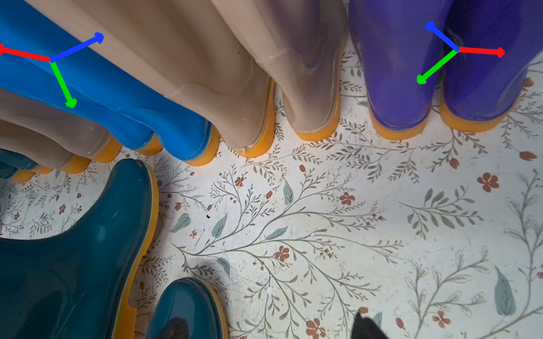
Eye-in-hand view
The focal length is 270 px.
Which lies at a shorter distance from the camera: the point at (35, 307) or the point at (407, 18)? The point at (407, 18).
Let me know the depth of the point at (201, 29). 23.9 cm.
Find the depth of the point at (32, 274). 24.0 cm.
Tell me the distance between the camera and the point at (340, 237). 28.2 cm.
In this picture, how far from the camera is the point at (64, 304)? 25.5 cm.
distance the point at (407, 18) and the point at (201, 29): 16.3 cm.
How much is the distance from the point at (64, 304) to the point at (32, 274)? 3.9 cm.
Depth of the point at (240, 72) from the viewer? 29.3 cm.
